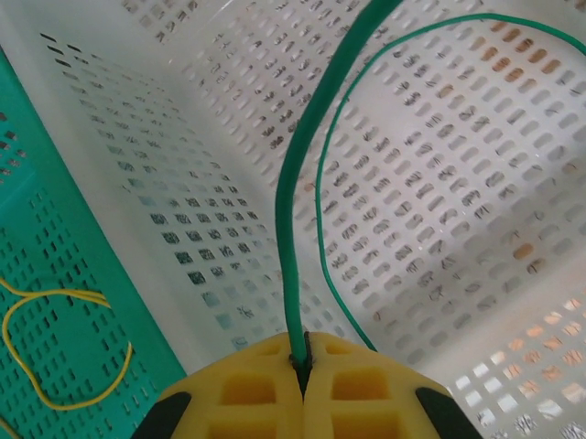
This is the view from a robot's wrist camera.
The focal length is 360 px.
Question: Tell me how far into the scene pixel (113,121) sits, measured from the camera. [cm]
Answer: Around 18 centimetres.

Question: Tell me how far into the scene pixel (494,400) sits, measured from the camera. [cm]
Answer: Around 19 centimetres.

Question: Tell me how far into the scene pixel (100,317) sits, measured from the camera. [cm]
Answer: Around 25 centimetres.

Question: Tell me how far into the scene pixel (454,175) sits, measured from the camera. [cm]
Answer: Around 20 centimetres.

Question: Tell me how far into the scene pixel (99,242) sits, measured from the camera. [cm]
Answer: Around 14 centimetres.

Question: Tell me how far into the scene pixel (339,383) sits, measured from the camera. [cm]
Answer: Around 7 centimetres.

